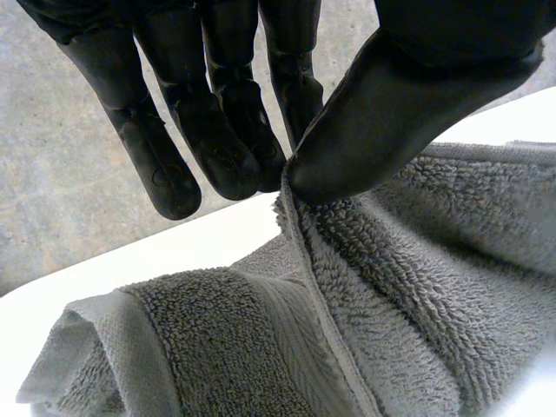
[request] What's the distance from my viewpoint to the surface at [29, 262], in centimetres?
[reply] In this image, the depth of the surface at [29, 262] is roughly 56.2 cm.
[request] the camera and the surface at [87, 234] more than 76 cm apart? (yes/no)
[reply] no
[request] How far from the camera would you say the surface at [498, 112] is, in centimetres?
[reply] The depth of the surface at [498, 112] is 72.9 cm.
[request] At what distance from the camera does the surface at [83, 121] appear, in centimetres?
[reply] From the viewpoint of this photo, the surface at [83, 121] is 54.0 cm away.
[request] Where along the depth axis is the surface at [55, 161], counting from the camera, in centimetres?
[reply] The surface at [55, 161] has a depth from the camera of 54.0 cm.
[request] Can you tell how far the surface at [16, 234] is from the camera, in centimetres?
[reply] The surface at [16, 234] appears at a camera distance of 54.7 cm.
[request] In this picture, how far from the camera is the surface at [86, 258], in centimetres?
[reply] The surface at [86, 258] appears at a camera distance of 58.3 cm.
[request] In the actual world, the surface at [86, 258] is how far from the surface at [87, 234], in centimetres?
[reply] The real-world distance between the surface at [86, 258] and the surface at [87, 234] is approximately 4.3 cm.
